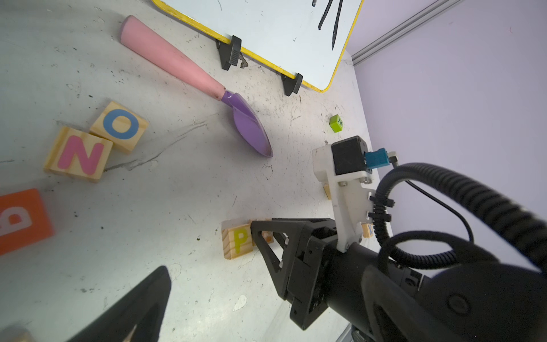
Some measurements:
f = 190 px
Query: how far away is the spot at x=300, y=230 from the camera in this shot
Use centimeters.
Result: 17.4 centimeters
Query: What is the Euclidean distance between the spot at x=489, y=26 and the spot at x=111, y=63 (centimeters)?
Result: 87.6 centimeters
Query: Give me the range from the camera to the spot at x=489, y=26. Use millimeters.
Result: 527 millimeters
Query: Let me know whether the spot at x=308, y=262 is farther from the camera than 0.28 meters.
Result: No
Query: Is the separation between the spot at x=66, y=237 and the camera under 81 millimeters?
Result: No
